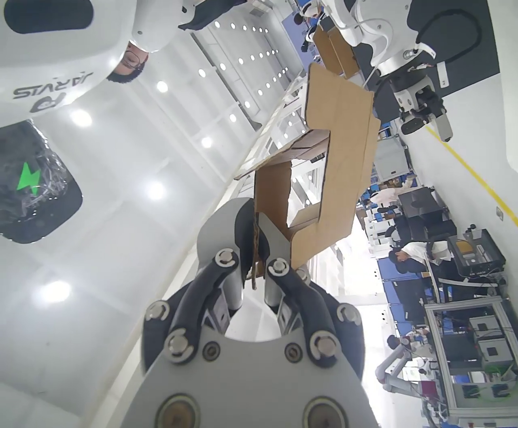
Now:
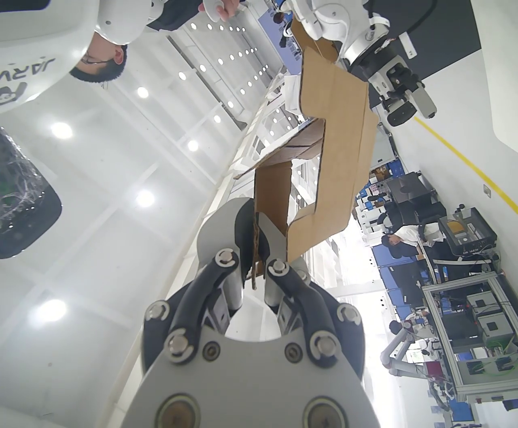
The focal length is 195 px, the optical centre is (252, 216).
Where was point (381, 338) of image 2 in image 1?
[379, 352]
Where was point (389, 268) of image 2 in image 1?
[393, 282]
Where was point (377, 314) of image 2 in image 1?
[377, 327]
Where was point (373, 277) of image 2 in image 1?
[376, 290]
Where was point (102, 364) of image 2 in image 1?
[100, 348]
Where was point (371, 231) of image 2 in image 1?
[378, 243]
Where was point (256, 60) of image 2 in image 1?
[277, 62]
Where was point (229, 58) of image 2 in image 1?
[249, 59]
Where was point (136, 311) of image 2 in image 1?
[137, 299]
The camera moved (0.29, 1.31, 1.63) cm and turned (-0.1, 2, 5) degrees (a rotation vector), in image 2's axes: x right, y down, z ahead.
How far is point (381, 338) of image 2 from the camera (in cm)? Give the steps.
Same point in image 1: (379, 352)
Lens distortion: too large to triangulate
Depth by eye ~ 566.6 cm
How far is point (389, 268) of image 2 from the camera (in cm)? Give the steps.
Same point in image 1: (393, 282)
Lens distortion: small
With the camera's turn undone = (393, 282) rotated by (0.1, -2, -5) degrees = (388, 268)
Disparity in x = 388 - 389 = -1 px, too small to triangulate
Depth by eye ~ 269.2 cm
